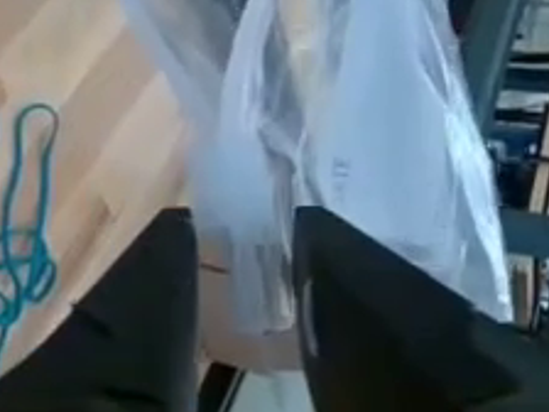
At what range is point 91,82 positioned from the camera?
1.363 ft

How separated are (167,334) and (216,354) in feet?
1.692

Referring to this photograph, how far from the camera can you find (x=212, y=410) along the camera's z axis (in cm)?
58.3

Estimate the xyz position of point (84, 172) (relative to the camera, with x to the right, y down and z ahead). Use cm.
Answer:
(-10.3, -1.8, 42.2)

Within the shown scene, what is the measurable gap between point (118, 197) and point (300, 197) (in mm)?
347

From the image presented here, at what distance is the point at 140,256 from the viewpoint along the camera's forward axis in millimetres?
88

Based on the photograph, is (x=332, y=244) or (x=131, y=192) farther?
(x=131, y=192)

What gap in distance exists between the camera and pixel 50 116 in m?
0.388

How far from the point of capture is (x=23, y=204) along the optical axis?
38.1 centimetres

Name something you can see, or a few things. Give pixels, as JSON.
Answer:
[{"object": "film", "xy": [297, 45]}]

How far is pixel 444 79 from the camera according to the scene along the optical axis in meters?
0.128

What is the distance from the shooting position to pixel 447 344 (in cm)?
7.3

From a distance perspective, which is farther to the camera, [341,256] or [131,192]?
[131,192]

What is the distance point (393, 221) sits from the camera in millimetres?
127

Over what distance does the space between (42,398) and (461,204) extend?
8.6 centimetres

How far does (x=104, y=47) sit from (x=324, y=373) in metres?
0.356

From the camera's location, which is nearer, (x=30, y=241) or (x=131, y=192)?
(x=30, y=241)

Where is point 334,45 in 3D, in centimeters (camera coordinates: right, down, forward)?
(0.9, -2.5, 12.1)
